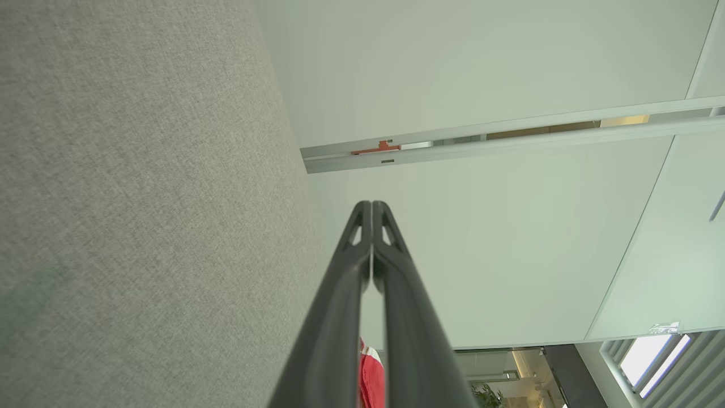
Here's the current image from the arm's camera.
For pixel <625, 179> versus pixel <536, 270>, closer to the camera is pixel <625, 179>.
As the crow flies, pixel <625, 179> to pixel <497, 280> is 48.6 cm.
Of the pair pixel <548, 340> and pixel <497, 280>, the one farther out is pixel <548, 340>.
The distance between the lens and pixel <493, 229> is 86.0 cm.
